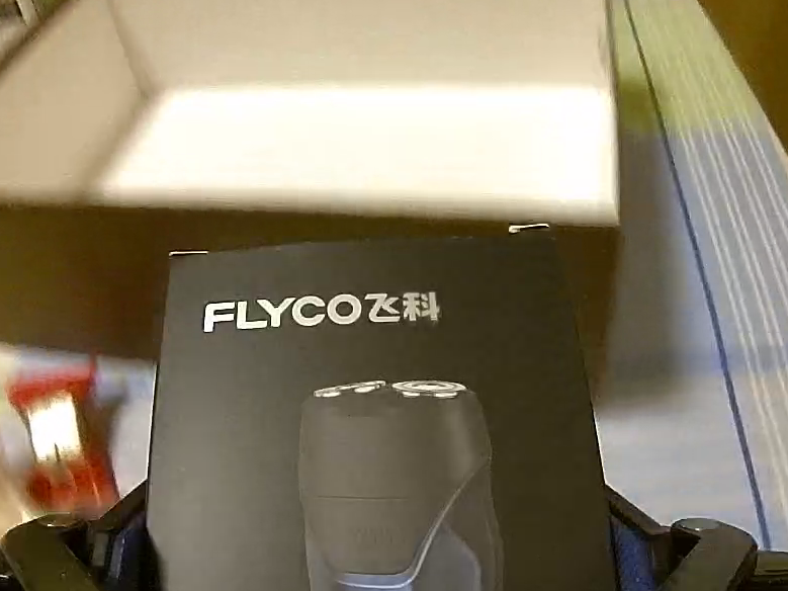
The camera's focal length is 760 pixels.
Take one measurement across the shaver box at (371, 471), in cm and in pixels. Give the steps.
Actual size ~ 6.5 cm
Opposite edges: (149, 486), (598, 456)
Size in the image = sqrt((598 - 149)**2 + (486 - 456)**2) = 450 px
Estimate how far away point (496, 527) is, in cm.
9.8
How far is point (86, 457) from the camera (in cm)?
33.4
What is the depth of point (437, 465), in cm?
9.9
